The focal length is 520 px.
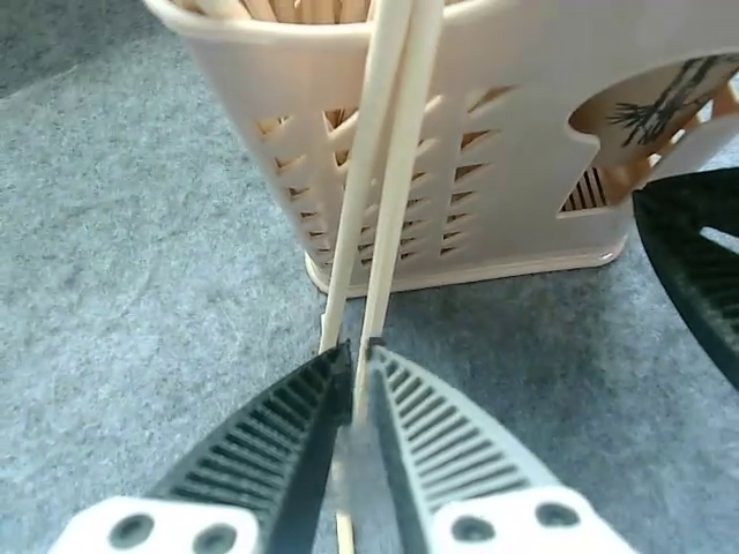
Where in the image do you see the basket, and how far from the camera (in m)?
(520, 128), 0.122 m

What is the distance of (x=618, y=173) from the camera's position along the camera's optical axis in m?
0.17

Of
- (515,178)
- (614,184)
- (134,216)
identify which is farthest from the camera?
(134,216)

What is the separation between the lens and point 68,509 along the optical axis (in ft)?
0.70

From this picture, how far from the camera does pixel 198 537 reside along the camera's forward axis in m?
0.07

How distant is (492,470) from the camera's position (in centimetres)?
8.7

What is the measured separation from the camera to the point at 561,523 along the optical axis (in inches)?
2.99

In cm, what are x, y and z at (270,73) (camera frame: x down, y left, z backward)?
(-3.7, 1.8, -9.5)

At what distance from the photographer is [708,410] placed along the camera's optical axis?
0.21 metres

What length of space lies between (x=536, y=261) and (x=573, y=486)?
9.1 centimetres

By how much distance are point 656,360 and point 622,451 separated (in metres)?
0.04

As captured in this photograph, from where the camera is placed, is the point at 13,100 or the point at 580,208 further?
the point at 13,100

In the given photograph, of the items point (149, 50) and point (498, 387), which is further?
point (149, 50)

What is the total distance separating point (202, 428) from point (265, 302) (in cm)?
5.9

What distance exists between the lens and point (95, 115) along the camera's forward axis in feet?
0.92

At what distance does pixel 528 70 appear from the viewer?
0.10 meters

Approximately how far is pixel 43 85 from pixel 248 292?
0.582 ft

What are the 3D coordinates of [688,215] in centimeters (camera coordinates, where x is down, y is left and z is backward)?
(-1.5, -7.4, -12.1)
